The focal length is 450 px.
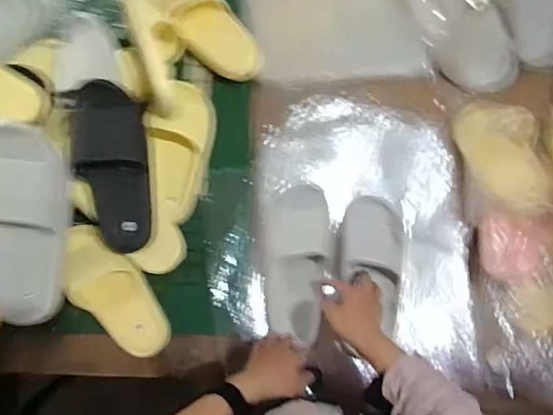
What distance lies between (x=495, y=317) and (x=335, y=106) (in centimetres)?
43.2

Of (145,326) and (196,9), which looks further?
(196,9)

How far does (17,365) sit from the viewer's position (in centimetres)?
70.6

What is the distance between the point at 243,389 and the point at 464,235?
1.376 feet

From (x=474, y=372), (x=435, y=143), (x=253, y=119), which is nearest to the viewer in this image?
(x=474, y=372)

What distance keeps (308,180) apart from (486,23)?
15.13 inches

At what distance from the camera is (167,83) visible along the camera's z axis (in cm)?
71.8

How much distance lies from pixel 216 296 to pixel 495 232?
1.435 feet

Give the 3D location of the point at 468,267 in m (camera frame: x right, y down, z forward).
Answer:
(0.305, 0.096, 0.708)

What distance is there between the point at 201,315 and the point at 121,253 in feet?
0.547

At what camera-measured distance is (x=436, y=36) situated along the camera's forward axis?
80.7 centimetres

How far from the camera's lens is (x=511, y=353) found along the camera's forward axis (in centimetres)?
67.0

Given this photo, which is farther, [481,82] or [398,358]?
[481,82]

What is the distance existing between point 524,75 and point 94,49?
709 millimetres

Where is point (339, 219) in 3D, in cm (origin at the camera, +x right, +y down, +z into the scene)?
(10.5, 2.0, 74.1)

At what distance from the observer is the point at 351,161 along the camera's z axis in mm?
758

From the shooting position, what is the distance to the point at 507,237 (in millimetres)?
661

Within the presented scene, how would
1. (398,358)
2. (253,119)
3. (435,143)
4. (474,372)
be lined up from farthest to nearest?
(253,119) → (435,143) → (474,372) → (398,358)

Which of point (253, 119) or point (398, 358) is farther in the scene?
point (253, 119)

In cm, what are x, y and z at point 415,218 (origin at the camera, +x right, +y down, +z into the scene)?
(22.4, 1.9, 72.4)

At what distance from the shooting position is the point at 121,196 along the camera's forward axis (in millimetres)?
690

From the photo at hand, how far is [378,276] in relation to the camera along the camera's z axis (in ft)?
2.216

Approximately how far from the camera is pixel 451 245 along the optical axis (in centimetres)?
70.9
